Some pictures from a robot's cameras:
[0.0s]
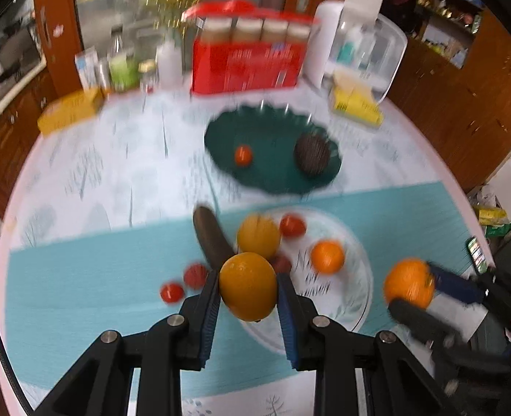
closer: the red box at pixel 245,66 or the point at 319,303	point at 319,303
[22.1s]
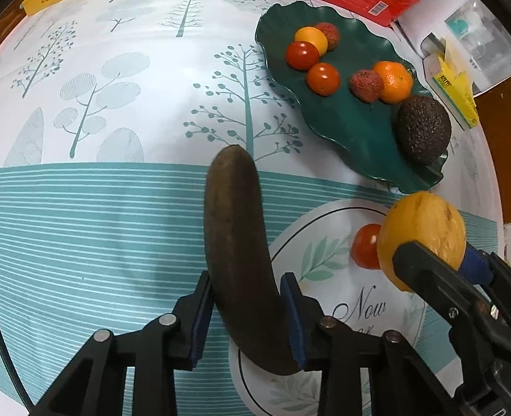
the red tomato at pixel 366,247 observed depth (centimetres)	13.3
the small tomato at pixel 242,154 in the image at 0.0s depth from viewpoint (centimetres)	34.3
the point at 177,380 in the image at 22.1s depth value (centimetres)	10.7
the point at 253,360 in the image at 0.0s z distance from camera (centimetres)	20.8
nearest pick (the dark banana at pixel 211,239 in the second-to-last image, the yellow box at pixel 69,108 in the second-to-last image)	dark banana
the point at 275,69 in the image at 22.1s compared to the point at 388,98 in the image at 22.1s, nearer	point at 275,69 in the image at 22.1s
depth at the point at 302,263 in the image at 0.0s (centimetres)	28.3
